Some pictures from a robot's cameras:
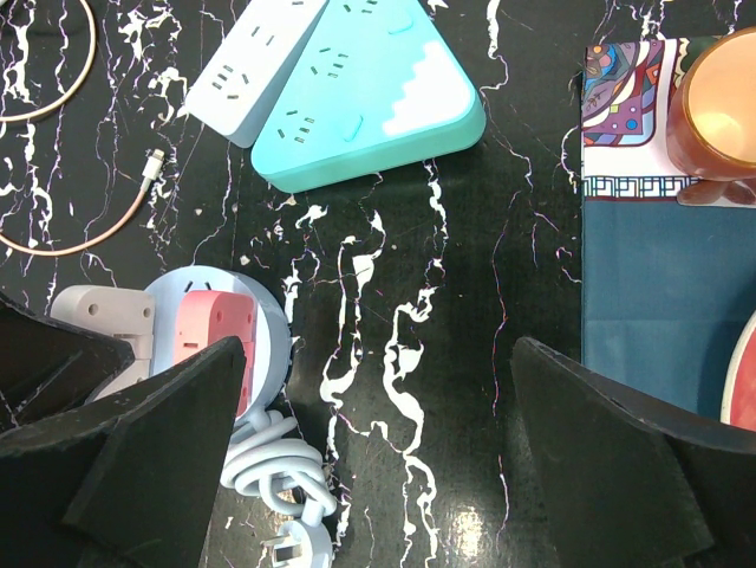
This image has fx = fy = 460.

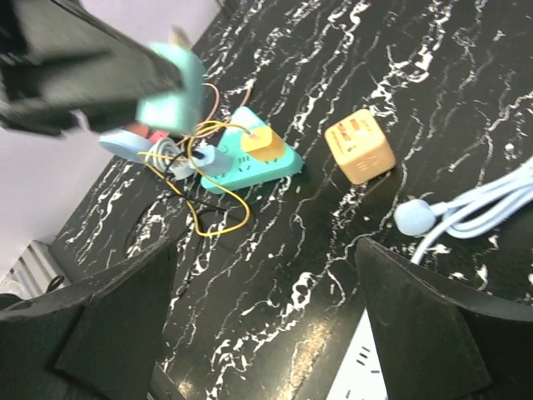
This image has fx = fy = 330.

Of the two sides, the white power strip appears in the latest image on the right.
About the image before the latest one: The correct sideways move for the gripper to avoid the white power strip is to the right.
